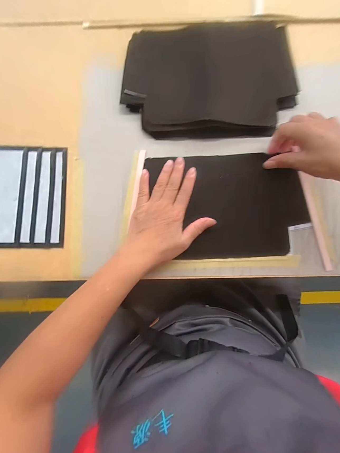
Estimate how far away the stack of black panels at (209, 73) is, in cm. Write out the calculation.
Edge pixels: (120, 92), (299, 88)
Real span: about 30.4 cm
Span in the image = sqrt((299 - 120)^2 + (92 - 88)^2) = 179 px
Focal length: about 210 px
Depth = focal length * real span / span in the image = 210 * 30.4 / 179 = 35.7 cm
